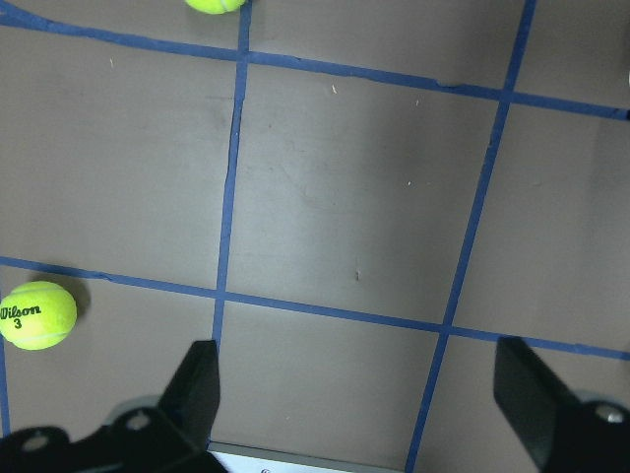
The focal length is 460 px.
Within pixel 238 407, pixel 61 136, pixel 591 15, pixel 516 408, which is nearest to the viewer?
pixel 516 408

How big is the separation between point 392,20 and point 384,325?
0.294 m

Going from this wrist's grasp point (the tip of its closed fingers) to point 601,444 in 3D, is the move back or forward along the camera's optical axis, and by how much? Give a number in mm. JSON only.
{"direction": "back", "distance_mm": 75}

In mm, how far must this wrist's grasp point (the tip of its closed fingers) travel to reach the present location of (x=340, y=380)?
368

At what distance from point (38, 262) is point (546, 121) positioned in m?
0.519

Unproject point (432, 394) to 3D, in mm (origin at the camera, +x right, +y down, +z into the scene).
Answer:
(121, 176, 508)

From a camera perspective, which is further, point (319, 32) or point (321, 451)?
point (321, 451)

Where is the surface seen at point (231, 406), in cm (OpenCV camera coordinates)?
(-10.3, 19.4, 52.2)

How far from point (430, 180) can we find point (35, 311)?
1.294ft

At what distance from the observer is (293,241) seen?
18.15 inches

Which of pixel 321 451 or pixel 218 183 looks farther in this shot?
pixel 321 451

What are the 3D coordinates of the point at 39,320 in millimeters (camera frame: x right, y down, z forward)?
(-268, 81, 435)

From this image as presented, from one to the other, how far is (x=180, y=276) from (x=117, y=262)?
0.216 ft

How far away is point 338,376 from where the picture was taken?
50.5cm

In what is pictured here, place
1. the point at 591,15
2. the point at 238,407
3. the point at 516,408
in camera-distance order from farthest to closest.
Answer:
the point at 238,407 → the point at 591,15 → the point at 516,408

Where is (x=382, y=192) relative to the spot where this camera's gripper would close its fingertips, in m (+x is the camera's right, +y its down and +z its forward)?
(0.046, -0.079, 0.284)

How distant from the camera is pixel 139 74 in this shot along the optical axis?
1.373ft

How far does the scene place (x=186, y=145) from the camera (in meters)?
0.436

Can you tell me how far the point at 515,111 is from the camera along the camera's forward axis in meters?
0.417

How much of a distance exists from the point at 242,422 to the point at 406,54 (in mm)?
426

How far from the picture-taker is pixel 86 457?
9.5 cm

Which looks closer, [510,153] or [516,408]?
[516,408]

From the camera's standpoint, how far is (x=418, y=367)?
498 mm

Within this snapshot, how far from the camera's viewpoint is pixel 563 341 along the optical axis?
0.483 m

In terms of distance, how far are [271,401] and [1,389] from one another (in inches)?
12.24

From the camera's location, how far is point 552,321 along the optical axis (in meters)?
0.477

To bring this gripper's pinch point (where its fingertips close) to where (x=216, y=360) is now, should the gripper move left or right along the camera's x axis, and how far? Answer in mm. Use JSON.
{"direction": "left", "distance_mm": 44}
